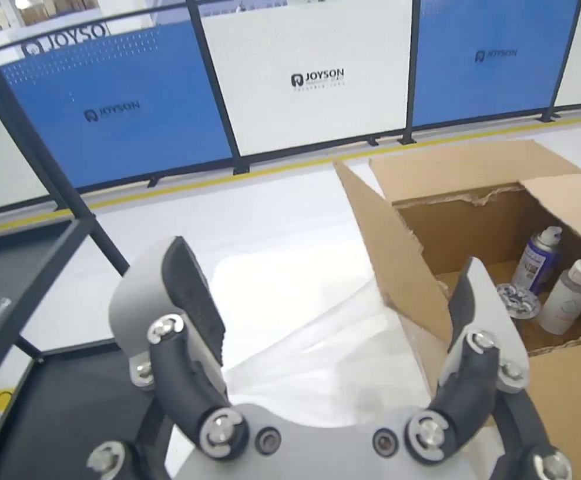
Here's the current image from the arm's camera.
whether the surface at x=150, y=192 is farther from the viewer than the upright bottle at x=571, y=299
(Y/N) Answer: Y.
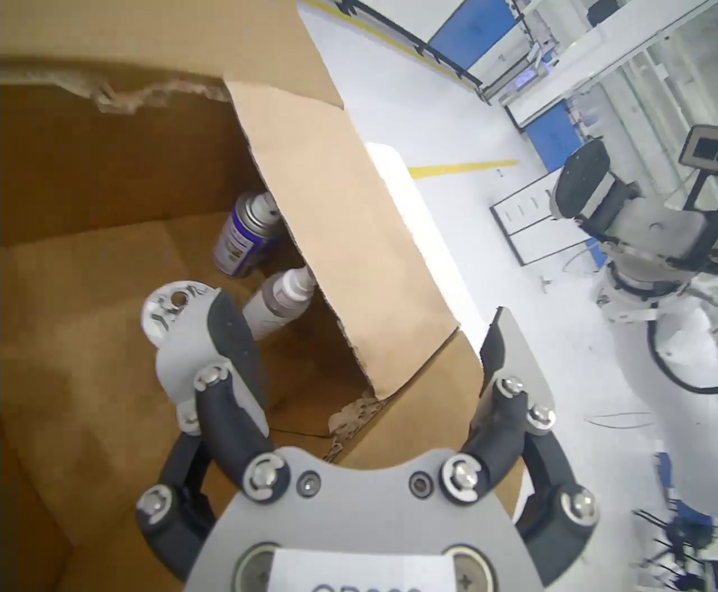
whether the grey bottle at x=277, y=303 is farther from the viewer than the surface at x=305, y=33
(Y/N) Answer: N.
